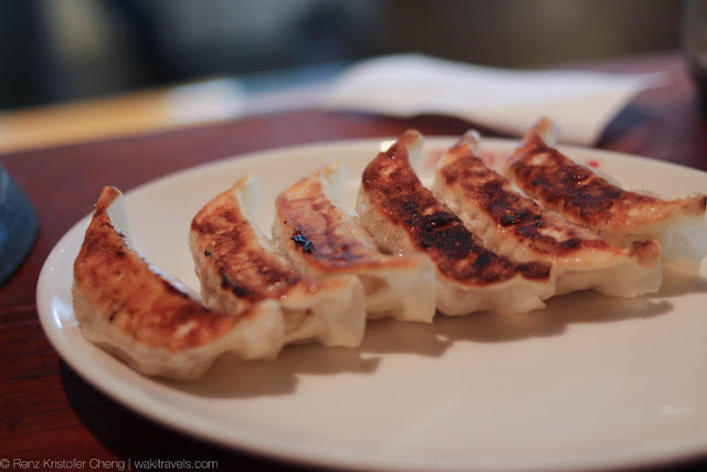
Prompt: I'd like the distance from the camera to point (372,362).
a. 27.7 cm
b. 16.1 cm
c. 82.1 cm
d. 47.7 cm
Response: a.

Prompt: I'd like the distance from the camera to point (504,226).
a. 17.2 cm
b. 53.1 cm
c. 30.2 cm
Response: c.

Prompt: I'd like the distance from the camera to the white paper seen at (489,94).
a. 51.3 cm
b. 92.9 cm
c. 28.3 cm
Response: a.

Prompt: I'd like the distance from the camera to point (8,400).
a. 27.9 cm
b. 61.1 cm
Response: a.

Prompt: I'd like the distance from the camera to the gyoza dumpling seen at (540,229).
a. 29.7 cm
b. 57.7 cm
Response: a.

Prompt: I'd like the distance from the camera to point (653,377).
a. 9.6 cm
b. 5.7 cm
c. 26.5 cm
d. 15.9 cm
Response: c.

